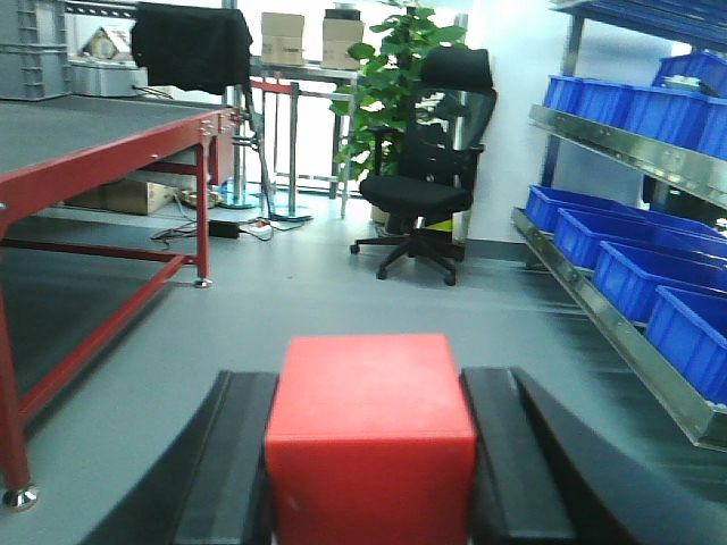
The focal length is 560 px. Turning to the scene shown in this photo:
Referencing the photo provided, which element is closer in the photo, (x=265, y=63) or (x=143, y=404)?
(x=143, y=404)

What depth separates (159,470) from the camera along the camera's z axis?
0.275 ft

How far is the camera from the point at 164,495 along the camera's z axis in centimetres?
7.8

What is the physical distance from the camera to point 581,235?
2.156 m

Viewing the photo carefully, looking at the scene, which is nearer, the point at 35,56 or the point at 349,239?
the point at 35,56

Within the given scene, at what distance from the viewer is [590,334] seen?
8.095 ft

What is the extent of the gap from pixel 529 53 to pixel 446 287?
127.9 centimetres

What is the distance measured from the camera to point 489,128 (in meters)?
3.078

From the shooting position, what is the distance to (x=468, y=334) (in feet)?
7.853

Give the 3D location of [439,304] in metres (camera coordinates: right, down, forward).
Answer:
(0.361, 0.248, 2.662)

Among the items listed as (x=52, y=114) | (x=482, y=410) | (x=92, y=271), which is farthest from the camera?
(x=92, y=271)

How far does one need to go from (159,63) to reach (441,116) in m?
1.453

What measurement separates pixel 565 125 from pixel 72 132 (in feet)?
6.390

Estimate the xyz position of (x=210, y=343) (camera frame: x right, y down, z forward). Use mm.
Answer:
(-582, 349, 2159)

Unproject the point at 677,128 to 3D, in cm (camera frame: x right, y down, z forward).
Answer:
(91.9, -36.2, 165.6)

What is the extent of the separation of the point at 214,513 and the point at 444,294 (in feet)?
8.999

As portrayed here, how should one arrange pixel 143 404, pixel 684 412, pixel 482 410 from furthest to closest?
pixel 143 404, pixel 684 412, pixel 482 410

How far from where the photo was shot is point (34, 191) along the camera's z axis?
1299mm

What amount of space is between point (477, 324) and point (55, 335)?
169.8 cm

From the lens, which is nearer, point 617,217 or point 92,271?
point 617,217

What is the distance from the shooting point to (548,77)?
292.8 centimetres

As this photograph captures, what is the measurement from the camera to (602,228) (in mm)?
2307

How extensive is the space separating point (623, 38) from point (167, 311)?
251.1cm
